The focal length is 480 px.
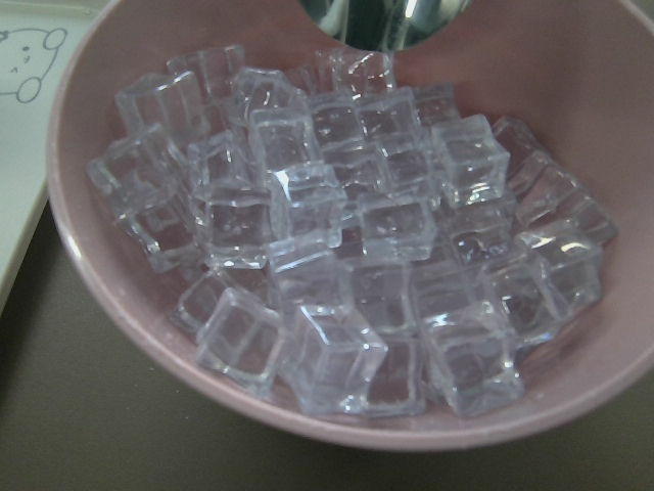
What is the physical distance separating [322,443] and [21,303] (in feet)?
0.480

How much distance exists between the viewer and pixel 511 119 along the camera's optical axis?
0.210 metres

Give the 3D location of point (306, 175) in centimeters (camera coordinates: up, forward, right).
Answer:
(2.5, 16.4, -0.7)

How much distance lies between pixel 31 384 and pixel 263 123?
0.144 m

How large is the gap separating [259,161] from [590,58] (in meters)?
0.131

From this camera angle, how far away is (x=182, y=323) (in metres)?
0.148

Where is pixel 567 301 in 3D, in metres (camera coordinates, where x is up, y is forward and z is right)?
(-0.017, 0.154, 0.078)

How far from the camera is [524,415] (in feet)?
0.350

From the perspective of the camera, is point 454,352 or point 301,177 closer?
point 454,352

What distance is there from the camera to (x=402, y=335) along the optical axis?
0.150m

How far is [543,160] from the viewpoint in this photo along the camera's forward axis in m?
0.192

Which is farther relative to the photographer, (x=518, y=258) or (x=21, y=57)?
(x=21, y=57)

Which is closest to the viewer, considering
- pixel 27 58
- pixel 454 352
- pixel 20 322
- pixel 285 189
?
pixel 454 352

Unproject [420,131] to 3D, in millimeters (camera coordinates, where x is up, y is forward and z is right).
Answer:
(45, 181, 35)

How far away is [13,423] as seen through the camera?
0.190 metres

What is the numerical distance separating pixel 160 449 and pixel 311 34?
185 mm

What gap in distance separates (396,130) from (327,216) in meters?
0.049

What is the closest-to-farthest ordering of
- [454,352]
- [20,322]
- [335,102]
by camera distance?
[454,352], [335,102], [20,322]

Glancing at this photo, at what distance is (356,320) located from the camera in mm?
140

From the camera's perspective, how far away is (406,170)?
174 millimetres

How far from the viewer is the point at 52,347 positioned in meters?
0.204

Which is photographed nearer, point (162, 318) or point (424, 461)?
point (162, 318)

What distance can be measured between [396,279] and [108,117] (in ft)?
0.356
